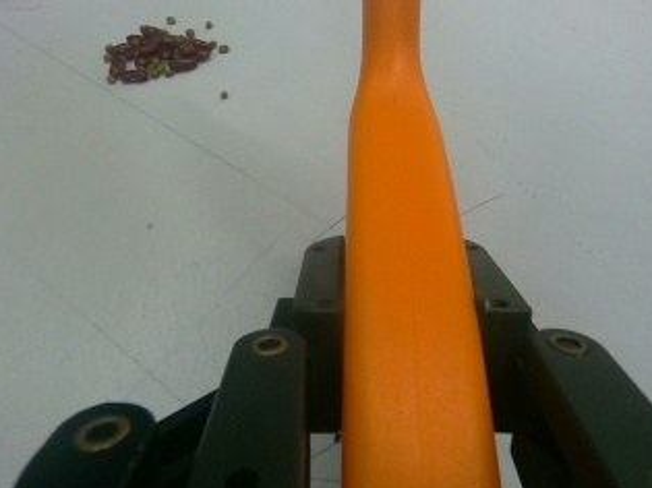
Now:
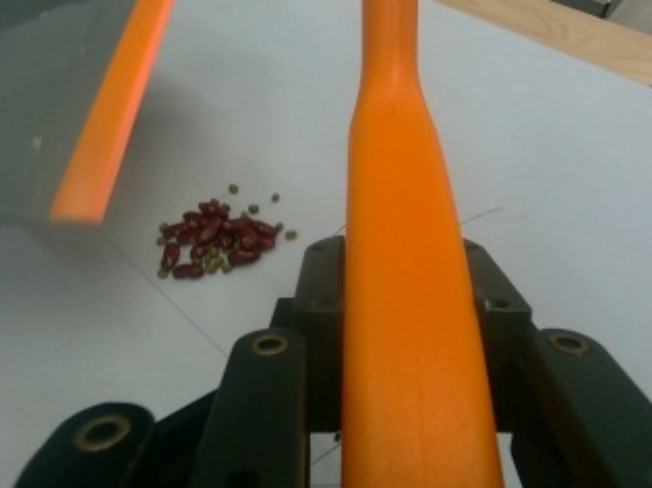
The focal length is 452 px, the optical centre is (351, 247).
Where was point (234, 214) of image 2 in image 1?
[173, 33]
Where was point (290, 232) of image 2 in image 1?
[223, 47]
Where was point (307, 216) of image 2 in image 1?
[238, 36]
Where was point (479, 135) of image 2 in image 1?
out of view
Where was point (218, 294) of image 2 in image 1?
[162, 92]
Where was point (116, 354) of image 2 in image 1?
[75, 135]
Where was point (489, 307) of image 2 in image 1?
on the gripper
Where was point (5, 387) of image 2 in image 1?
out of view
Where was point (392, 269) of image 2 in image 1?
moved
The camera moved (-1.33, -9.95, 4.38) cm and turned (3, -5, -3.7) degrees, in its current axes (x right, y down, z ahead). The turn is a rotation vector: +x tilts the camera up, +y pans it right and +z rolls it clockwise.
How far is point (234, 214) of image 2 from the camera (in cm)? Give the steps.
Same point in image 1: (173, 33)
Lens distortion: small
With the camera's turn undone = (173, 33) rotated by (-3, 5, 3.7) degrees = (233, 58)
Disparity in y = 58 - 214 = -156 px
Pixels from centre = 58 - 247 = -189 px
Depth = (focal length * move down - pixels from centre * move ahead) / disparity = (452 * (-9.95) - (-189) * 4.38) / (-156) = (-4497.4 - (-827.82)) / (-156) = -3669.58 / (-156) = 23.5 cm
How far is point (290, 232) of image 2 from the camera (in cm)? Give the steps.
Same point in image 1: (223, 47)
Lens distortion: small
With the camera's turn undone = (223, 47) rotated by (-3, 5, 3.7) degrees = (279, 72)
Disparity in y = 72 - 232 = -160 px
Pixels from centre = 72 - 247 = -175 px
Depth = (focal length * move down - pixels from centre * move ahead) / disparity = (452 * (-9.95) - (-175) * 4.38) / (-160) = (-4497.4 - (-766.5)) / (-160) = -3730.9 / (-160) = 23.3 cm
